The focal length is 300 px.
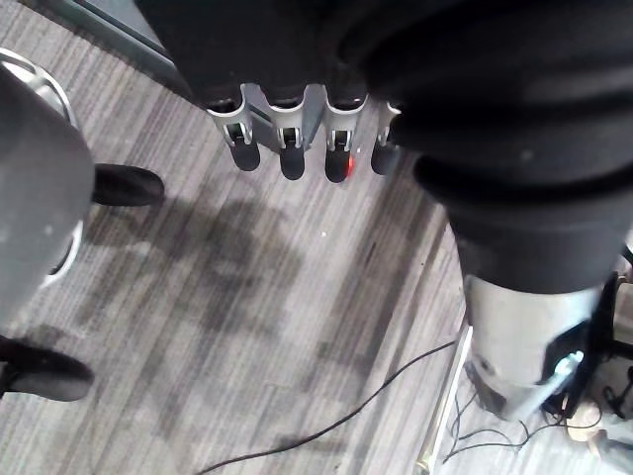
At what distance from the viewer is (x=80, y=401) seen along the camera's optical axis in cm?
50.7

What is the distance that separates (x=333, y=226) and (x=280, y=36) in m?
0.58

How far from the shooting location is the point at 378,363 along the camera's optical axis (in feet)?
2.38

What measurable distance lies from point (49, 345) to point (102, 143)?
34.0 cm

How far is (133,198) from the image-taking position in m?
0.49

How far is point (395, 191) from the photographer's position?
70.2 centimetres

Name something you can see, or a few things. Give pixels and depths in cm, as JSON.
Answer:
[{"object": "carpet", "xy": [248, 298], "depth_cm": 59.5}]

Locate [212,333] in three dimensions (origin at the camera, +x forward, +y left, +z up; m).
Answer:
(0.575, 0.217, -0.169)

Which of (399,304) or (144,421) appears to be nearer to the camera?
(144,421)

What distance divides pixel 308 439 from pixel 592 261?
2.438ft

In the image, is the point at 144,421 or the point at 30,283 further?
the point at 144,421

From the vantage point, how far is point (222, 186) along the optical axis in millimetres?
563

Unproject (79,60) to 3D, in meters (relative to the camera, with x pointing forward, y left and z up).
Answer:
(0.467, 0.385, 0.287)

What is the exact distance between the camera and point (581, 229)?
0.219 ft

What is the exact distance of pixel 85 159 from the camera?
0.21 metres

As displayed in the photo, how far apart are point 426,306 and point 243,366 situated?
1.505 ft

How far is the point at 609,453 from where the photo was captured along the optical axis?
103.3 cm

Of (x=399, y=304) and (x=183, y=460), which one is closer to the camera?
(x=183, y=460)
